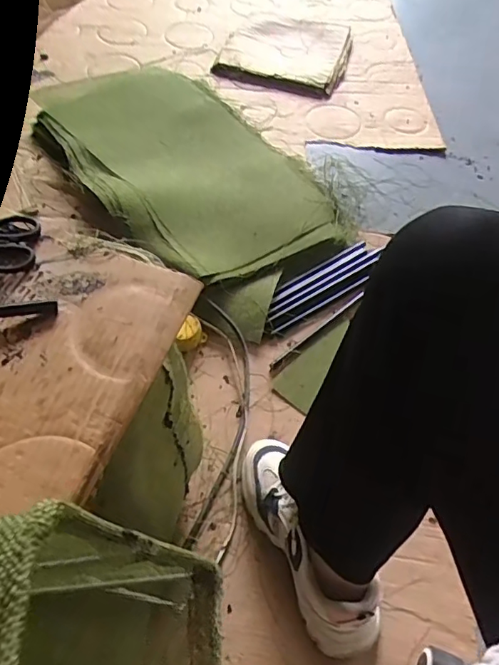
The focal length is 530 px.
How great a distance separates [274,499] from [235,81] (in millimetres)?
944

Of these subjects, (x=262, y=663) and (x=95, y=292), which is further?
(x=262, y=663)

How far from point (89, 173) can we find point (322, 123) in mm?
503

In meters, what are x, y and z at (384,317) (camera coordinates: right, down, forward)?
(0.103, -0.012, 0.404)

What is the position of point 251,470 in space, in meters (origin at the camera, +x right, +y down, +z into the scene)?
(0.002, 0.174, 0.669)

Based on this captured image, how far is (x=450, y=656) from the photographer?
582 mm

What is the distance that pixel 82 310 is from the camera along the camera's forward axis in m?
0.44

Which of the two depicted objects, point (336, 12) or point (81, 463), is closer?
point (81, 463)

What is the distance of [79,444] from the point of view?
37.8 cm

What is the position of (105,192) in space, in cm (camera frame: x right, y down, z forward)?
(-24.4, -23.7, 89.8)

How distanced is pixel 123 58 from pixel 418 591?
1214mm

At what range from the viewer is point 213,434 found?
2.451ft

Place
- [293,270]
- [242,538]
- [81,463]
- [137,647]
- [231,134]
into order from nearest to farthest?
[137,647] < [81,463] < [242,538] < [293,270] < [231,134]

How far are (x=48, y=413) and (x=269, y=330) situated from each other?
0.49 meters

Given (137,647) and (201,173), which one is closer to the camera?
(137,647)

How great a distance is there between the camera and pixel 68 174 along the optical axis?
38.31 inches

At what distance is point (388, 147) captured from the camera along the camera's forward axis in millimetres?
1109

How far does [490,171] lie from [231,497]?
0.83 meters

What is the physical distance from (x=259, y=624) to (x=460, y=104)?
1133mm

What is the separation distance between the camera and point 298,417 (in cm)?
77.1

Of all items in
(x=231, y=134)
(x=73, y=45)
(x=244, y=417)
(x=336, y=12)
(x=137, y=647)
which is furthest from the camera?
(x=336, y=12)

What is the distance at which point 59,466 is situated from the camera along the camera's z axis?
1.209ft

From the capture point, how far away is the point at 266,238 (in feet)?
2.91
